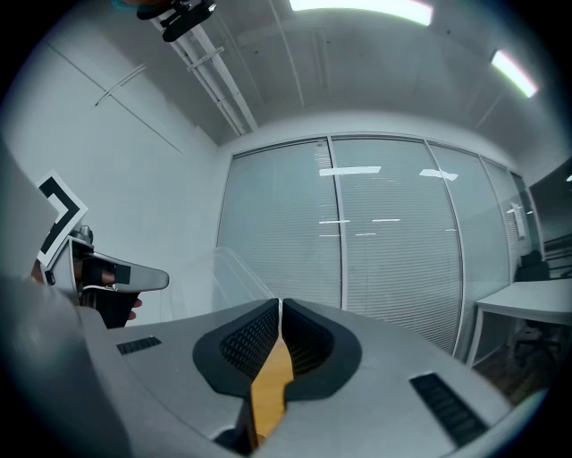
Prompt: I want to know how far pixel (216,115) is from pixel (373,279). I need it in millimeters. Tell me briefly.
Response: The vector from pixel (216,115) to pixel (373,279) has a length of 2428 millimeters.

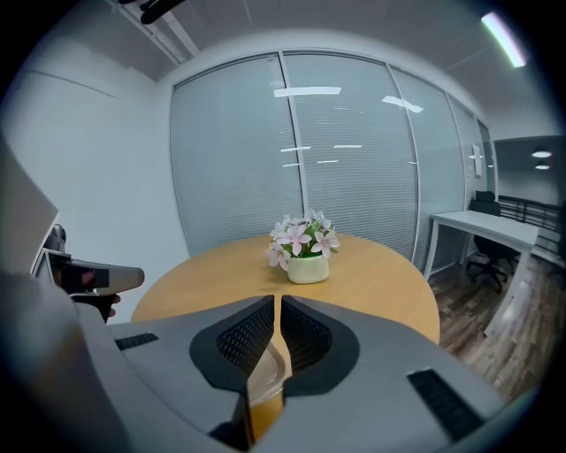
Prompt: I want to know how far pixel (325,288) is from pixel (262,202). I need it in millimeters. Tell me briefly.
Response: The vector from pixel (325,288) to pixel (262,202) has a length of 773 millimeters.

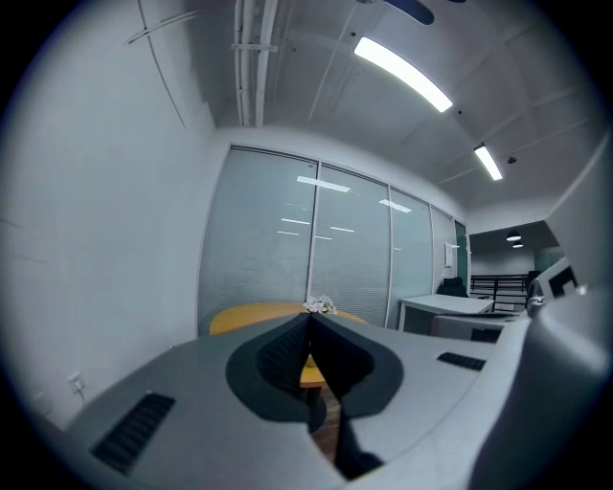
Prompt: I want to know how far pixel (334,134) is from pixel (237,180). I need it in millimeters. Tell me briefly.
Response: The vector from pixel (334,134) to pixel (237,180) has a length of 1420 millimeters.

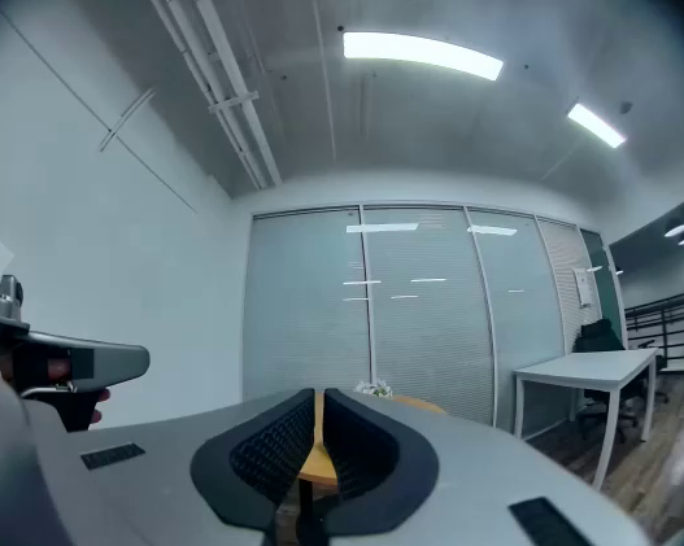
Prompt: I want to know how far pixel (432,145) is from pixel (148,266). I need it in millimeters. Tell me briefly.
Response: The vector from pixel (432,145) to pixel (148,266) has a length of 2883 millimeters.

